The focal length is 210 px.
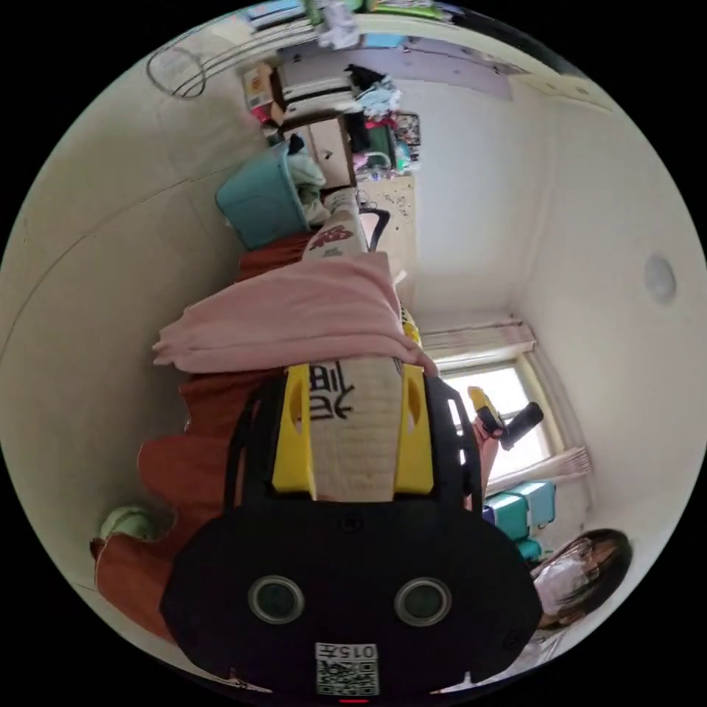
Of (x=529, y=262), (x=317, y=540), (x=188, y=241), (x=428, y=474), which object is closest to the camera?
(x=317, y=540)

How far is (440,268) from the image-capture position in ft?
7.613

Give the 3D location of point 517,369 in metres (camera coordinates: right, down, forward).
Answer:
(2.494, 0.140, 2.653)

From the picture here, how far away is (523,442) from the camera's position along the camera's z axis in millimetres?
2081

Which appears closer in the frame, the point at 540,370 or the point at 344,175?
the point at 344,175

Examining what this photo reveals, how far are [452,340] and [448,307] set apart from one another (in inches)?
23.03

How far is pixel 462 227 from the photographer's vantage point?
6.111ft

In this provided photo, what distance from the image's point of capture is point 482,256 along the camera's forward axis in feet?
7.062

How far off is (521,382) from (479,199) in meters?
2.545

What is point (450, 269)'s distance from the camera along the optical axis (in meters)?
2.333

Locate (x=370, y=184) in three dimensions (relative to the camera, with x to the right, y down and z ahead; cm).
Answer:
(12.8, -157.1, 146.0)

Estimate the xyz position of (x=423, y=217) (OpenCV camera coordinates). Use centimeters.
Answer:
(70.0, -148.1, 179.4)

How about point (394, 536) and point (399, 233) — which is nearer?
point (394, 536)

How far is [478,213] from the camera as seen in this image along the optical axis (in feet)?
5.555

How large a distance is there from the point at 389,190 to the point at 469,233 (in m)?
1.065

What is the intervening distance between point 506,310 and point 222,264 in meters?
3.796

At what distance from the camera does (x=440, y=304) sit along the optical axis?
2.803m

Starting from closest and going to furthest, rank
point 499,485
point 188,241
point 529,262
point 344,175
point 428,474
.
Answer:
point 428,474, point 188,241, point 344,175, point 499,485, point 529,262

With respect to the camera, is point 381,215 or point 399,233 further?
point 399,233

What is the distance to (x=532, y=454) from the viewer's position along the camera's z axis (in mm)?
1981

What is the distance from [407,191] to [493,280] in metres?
1.778

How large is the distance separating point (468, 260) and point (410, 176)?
1266mm

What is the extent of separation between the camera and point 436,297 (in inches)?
105.96
